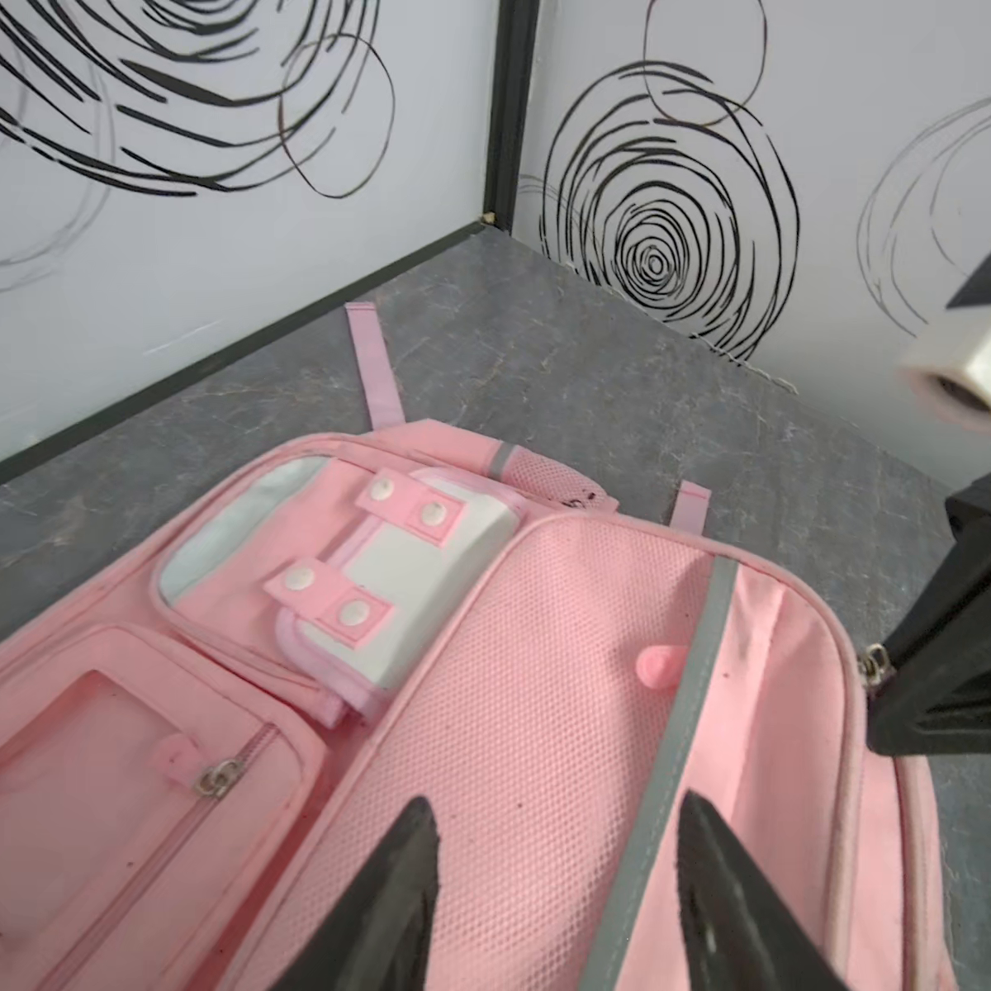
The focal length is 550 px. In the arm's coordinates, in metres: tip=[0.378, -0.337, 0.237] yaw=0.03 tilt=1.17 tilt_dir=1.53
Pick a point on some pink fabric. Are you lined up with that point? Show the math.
Pink fabric: at (381, 373)
Spot straight below the gripper: (503, 899)
Error right in the image ≈ -0.113 m
Error up in the image ≈ 0.366 m
Image right, in the arm's axes = (cos(yaw), sin(yaw)) = (cos(0.03), sin(0.03)) = (1.000, 0.030)
Image up, in the arm's axes = (-sin(yaw), cos(yaw)) = (-0.030, 1.000)
Move = error right × image right + error up × image up = -0.113 × (1.000, 0.030) + 0.366 × (-0.030, 1.000) = (-0.124, 0.363) m
New position = tip + move = (0.378, -0.337) + (-0.124, 0.363) = (0.254, 0.026) m
Length of the move = √((-0.124)² + 0.363²) = 0.384 m
Lined up (within 0.02 m)? 0.384 ≥ 0.02, so no
